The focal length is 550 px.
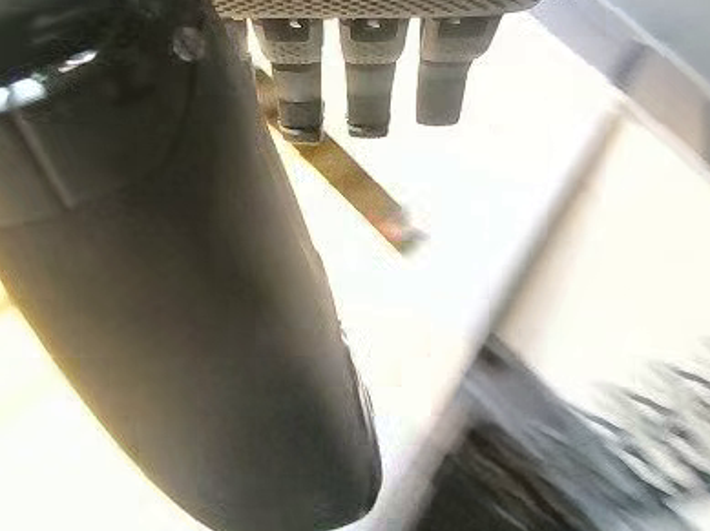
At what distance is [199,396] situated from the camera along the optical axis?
6.9 cm

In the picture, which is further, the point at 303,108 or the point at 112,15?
the point at 303,108

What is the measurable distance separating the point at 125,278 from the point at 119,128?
17 mm

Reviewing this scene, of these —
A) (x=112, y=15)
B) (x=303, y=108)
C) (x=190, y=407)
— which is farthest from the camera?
(x=303, y=108)

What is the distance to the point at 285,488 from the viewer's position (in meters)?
0.082

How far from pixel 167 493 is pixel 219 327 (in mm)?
34

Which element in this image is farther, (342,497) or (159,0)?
(342,497)

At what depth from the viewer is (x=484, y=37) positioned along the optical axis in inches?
5.08

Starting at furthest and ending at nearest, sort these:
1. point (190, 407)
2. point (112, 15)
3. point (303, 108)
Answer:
1. point (303, 108)
2. point (190, 407)
3. point (112, 15)

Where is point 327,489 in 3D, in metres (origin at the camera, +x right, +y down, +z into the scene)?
(-0.005, 0.034, 0.087)

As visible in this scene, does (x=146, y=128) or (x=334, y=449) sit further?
(x=334, y=449)

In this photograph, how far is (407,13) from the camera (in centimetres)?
9.1

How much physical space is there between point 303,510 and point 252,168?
0.179 ft

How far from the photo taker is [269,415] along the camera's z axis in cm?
7.4

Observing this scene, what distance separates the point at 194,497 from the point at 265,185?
48mm

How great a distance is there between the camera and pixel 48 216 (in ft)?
0.174

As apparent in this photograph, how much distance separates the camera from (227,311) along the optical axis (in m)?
0.064

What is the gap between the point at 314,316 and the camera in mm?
75

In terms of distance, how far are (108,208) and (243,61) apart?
0.077 ft

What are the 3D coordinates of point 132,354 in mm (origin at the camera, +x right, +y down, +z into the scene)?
(-26, 10, 64)

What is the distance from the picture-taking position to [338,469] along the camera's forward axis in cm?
8.7

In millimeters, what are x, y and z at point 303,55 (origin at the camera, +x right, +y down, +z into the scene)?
(-14, -56, 144)
